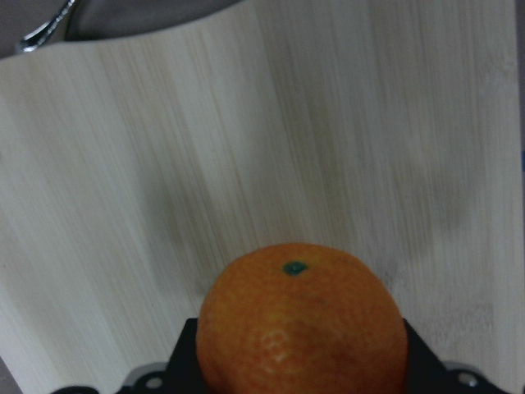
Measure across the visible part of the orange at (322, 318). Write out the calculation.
Actual span: about 6.7 cm
Edge pixels: (198, 318), (401, 318)
Span in the image = 401 - 198 = 203 px
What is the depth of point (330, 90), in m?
0.142
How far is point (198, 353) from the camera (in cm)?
12.2
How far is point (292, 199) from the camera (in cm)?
15.4
